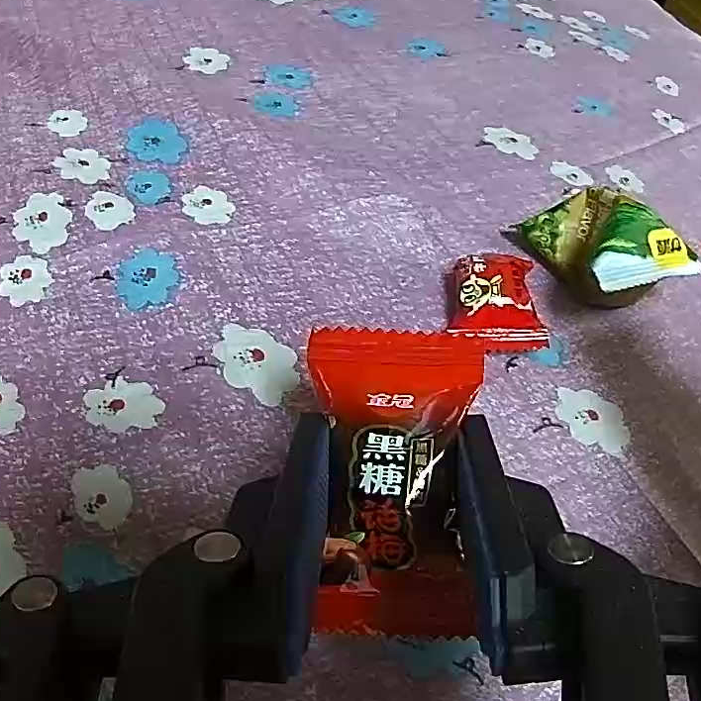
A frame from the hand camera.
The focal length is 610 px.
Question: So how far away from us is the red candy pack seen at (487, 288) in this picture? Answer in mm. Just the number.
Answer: 186

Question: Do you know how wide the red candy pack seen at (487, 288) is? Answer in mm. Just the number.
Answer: 26

